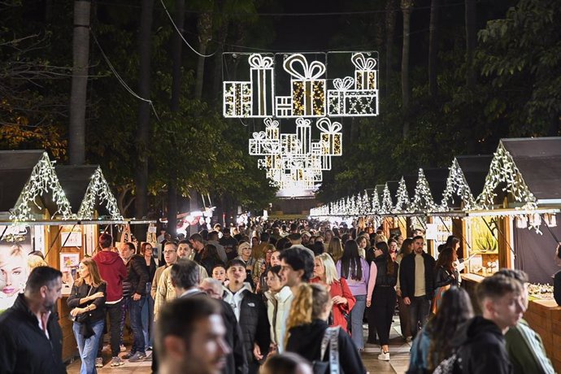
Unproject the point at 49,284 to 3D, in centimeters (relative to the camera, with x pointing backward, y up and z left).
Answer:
(-670, -72, 170)

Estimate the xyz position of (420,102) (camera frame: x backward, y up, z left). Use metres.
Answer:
(-30.83, 2.87, -4.73)

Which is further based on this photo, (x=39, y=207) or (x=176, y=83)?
(x=176, y=83)

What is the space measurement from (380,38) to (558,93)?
37742mm

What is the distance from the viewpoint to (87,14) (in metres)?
18.4

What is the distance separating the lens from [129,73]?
2584 cm

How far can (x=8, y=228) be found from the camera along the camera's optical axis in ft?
43.2

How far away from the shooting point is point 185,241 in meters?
13.7

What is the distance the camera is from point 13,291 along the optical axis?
1277 cm

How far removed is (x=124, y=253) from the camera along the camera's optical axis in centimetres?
1614

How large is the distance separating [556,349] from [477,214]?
2903mm

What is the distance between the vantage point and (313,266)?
795cm

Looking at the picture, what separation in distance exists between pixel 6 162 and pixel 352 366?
26.1 ft

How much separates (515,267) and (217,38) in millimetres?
32656

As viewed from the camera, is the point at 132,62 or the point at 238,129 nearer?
the point at 132,62

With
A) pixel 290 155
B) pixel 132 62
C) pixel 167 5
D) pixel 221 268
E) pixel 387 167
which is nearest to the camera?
pixel 221 268

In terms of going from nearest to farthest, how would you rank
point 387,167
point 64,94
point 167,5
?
point 64,94
point 167,5
point 387,167

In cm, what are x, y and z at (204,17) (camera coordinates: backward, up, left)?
(-3744, 695, 312)

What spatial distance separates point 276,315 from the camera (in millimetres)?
9109

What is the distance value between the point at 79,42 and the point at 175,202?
1150cm

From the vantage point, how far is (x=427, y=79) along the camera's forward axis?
4259 cm

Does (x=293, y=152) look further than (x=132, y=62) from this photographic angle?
Yes

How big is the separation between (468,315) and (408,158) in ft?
94.9
